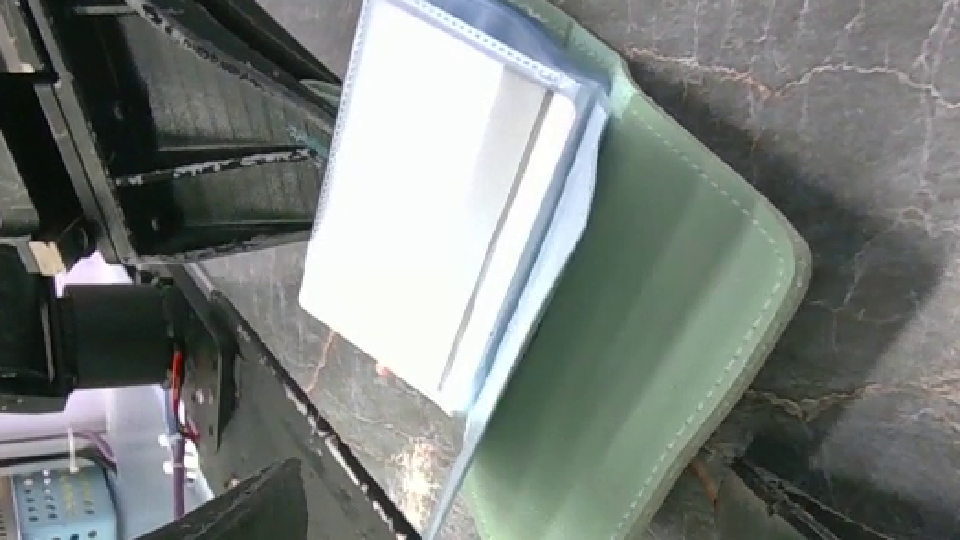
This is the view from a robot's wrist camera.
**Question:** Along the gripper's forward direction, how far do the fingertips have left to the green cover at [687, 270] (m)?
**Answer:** 0.018 meters.

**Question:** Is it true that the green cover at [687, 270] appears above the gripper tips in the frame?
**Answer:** Yes.

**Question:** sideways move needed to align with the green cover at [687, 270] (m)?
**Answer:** 0.030 meters right.

